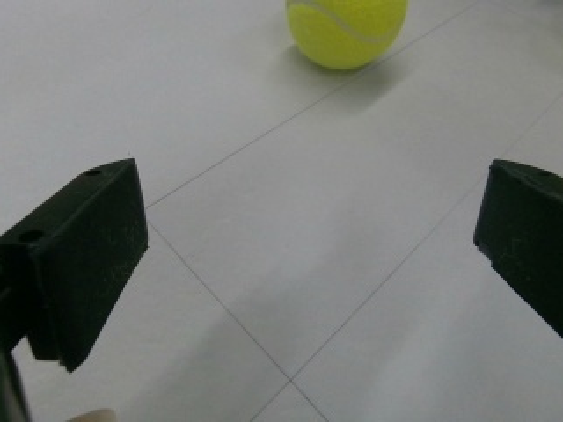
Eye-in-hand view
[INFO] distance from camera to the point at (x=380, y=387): 13 centimeters
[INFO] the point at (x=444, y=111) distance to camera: 22 centimeters
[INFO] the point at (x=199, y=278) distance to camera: 15 centimeters
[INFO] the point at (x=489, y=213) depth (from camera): 9 centimeters
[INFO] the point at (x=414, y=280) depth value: 15 centimeters
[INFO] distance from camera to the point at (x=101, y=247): 8 centimeters
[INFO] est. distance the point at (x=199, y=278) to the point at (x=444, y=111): 16 centimeters
